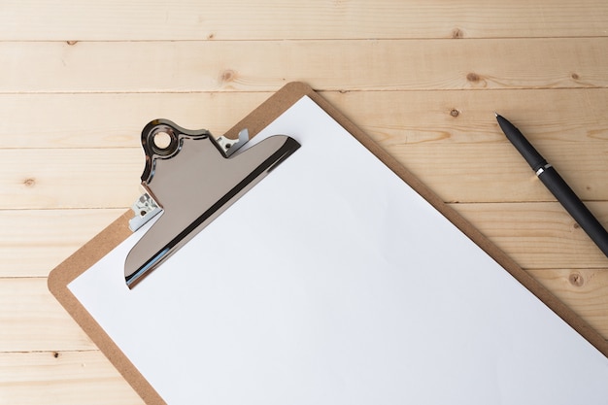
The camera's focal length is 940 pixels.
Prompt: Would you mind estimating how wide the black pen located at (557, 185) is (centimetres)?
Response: about 1.2 centimeters

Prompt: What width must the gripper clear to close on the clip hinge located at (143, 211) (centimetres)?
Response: about 1.6 centimeters

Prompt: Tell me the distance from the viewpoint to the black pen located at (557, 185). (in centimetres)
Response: about 64.5 centimeters

